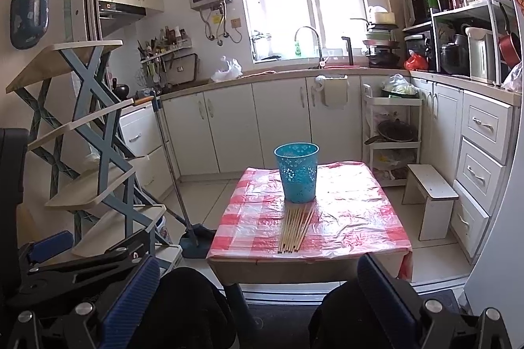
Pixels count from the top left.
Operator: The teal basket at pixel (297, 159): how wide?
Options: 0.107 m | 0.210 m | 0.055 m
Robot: 0.107 m
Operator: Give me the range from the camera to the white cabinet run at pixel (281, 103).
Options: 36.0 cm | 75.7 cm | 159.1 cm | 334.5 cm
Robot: 159.1 cm
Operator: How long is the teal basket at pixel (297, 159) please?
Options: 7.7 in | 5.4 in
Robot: 7.7 in
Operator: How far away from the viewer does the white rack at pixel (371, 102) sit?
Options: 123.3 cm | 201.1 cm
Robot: 123.3 cm
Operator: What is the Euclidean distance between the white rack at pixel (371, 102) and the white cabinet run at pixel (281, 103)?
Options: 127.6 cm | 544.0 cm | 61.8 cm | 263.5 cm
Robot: 61.8 cm
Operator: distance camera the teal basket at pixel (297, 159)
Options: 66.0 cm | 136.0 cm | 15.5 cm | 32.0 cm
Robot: 66.0 cm
